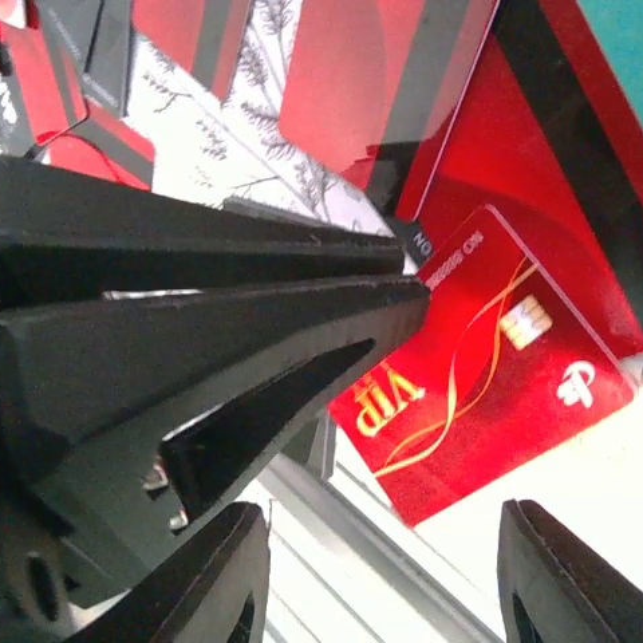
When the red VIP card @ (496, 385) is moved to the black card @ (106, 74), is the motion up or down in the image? up
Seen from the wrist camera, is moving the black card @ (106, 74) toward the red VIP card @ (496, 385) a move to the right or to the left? right
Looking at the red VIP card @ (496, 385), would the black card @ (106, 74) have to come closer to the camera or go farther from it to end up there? closer
